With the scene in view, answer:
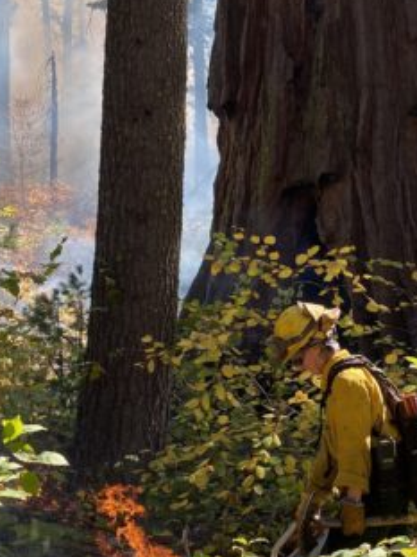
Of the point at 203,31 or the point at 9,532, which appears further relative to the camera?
the point at 203,31

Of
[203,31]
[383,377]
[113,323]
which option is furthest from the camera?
[203,31]

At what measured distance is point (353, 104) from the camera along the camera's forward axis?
7834 mm

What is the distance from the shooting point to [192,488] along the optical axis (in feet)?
18.1

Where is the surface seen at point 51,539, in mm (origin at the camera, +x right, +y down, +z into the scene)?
(-866, 1453, 4752)

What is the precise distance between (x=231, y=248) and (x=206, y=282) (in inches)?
108

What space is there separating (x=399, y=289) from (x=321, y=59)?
2.47m

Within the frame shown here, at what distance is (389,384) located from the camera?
3.48 m

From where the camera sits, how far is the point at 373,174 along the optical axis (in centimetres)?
764

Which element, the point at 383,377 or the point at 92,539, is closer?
the point at 383,377

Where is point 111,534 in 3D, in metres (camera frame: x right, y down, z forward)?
(-0.57, 1.52, 5.03)

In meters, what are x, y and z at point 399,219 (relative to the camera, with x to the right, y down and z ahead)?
(1.73, -0.53, 7.50)

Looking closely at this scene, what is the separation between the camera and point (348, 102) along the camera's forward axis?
7.84 meters

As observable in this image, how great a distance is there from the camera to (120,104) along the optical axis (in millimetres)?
6155

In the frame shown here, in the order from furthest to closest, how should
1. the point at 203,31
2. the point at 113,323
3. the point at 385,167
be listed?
1. the point at 203,31
2. the point at 385,167
3. the point at 113,323

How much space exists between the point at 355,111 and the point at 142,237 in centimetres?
283

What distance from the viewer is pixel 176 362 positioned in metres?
5.24

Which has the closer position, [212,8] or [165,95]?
[165,95]

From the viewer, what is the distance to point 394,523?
10.9 ft

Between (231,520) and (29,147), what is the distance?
45670 millimetres

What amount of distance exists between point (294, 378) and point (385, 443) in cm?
225

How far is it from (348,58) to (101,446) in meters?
4.32

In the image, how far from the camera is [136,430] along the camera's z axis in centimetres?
590
